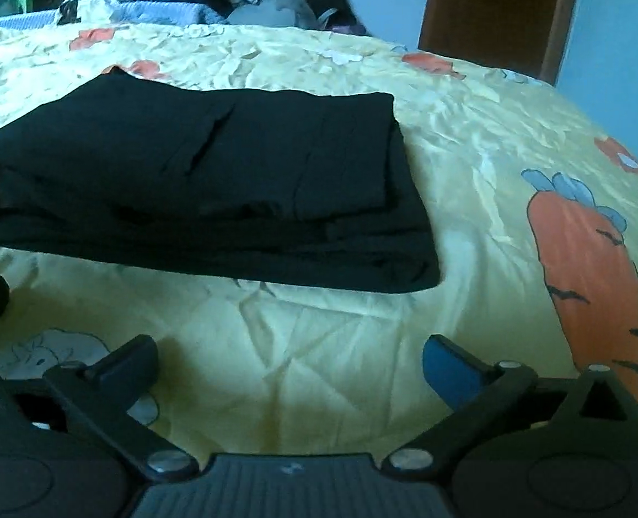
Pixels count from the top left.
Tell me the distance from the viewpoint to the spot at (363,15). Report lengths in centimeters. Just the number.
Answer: 212.7
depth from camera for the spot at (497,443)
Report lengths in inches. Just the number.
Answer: 2.3
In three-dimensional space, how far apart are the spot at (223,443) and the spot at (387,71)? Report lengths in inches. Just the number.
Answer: 19.1
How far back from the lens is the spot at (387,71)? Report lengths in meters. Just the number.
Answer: 0.482
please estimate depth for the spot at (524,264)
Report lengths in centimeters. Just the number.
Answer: 20.8
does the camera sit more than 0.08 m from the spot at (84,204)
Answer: yes
